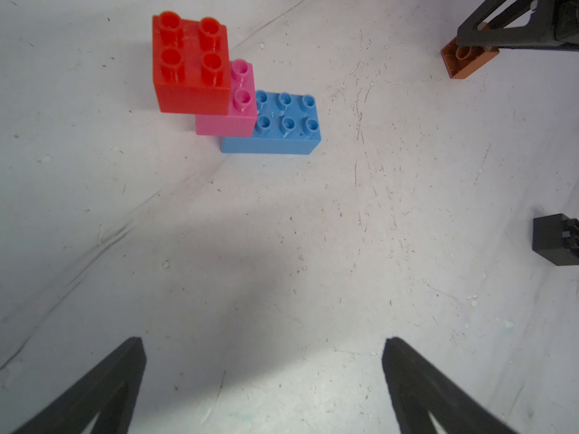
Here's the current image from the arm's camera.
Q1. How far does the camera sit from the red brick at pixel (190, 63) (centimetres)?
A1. ~9.9 cm

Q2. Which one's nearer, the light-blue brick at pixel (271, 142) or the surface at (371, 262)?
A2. The light-blue brick at pixel (271, 142)

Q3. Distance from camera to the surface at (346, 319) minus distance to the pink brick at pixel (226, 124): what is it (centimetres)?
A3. ~3.6 cm

